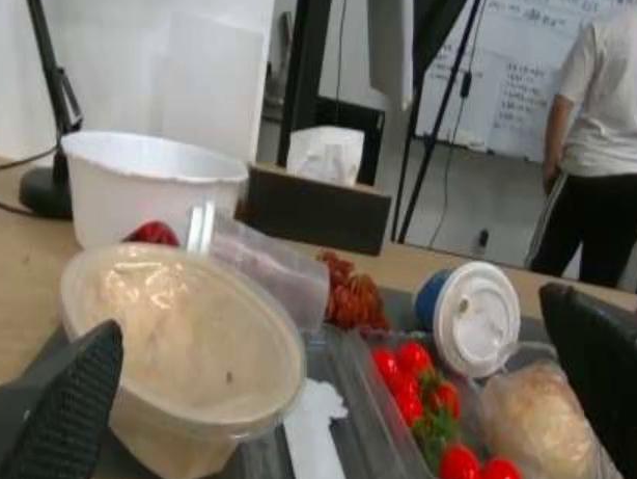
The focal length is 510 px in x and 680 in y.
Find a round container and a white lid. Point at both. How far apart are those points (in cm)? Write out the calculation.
Round container: at (131, 179), depth ≈ 49.7 cm
White lid: at (477, 324), depth ≈ 47.0 cm
Difference across the image ≈ 34.9 cm
Depth difference = 49.7 − 47.0 = 2.7 cm
Total distance = √(difference across the image² + depth difference²) = √(34.9² + 2.7²) = 35.0 cm
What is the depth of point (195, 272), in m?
0.393
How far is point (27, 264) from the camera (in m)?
0.502
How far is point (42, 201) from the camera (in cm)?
63.0
